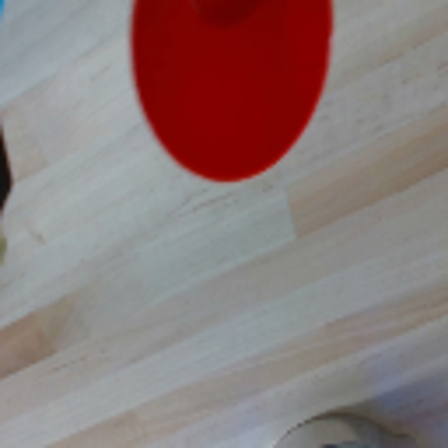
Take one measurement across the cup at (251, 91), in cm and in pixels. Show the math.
True span ~ 7.4 cm
Opposite edges: (138, 91), (320, 91)
Span in the image = 320 - 138 = 182 px
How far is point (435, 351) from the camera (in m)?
0.358
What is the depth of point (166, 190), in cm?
28.1
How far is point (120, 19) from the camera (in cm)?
23.2
